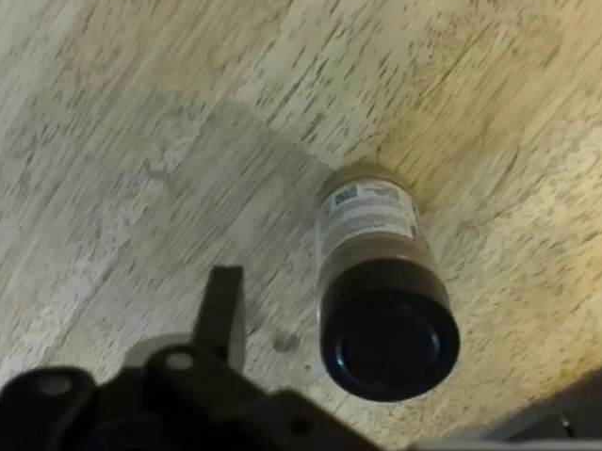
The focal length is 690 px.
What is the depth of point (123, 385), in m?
0.117
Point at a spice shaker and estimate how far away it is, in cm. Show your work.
Pixel: (388, 283)
Opposite edges: (319, 289), (444, 286)
Apparent span = √((444 − 319)² + (289 − 286)²) = 125 px
Physical span ≈ 4.1 cm
Depth = focal length × physical span ÷ apparent span = 690 × 4.1 ÷ 125 = 22.6 cm
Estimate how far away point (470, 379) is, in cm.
34.9
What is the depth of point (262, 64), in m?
0.281
